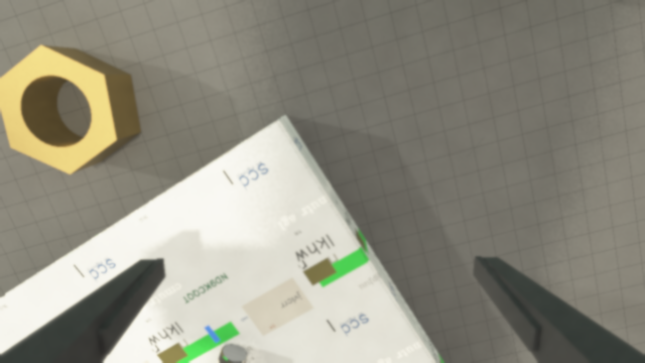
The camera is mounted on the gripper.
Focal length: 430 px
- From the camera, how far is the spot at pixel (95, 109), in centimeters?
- 14.8 cm
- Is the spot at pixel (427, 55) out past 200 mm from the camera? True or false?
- false
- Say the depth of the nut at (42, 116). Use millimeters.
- 159 mm
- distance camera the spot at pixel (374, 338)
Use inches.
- 6.6 in
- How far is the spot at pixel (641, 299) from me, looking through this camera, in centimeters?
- 18.3 cm
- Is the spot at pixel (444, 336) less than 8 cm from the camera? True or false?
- false
